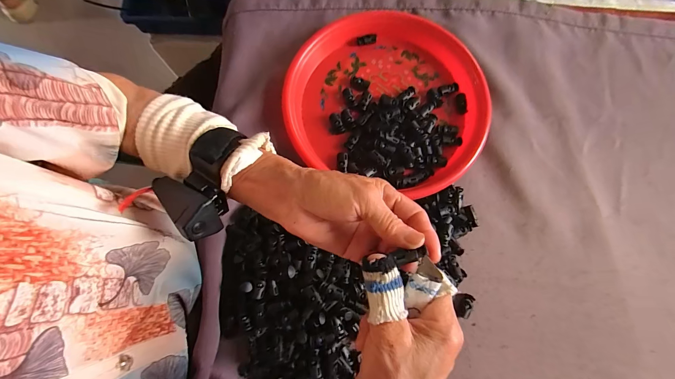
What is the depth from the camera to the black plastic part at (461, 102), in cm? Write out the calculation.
Edge pixels: (459, 93), (462, 115)
Real span parallel to the image plane: about 3.0 cm
Span in pixels = sqrt((462 - 459)^2 + (115 - 93)^2) = 22 px
Focal length: about 290 px
Depth = focal length * real span / span in pixels = 290 * 3.0 / 22 = 39.5 cm
